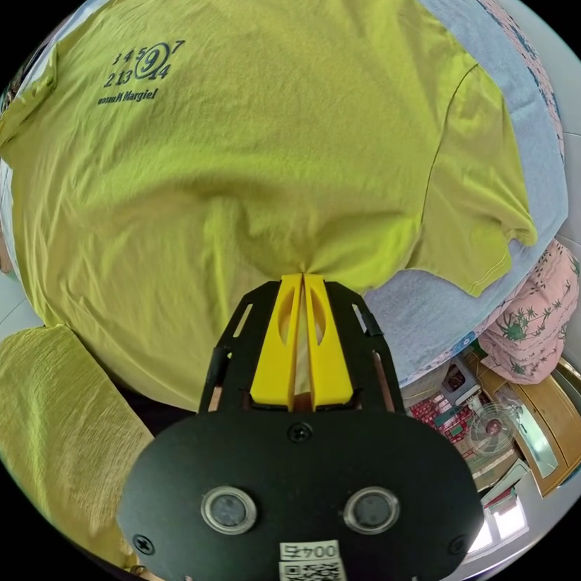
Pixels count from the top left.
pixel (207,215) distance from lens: 16.0 centimeters
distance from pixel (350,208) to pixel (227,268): 12.6 centimeters
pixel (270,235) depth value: 17.2 centimeters
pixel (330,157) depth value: 14.2 centimeters
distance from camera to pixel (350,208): 16.2 centimeters
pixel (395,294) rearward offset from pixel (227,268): 3.5 centimeters
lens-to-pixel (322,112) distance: 12.4 centimeters
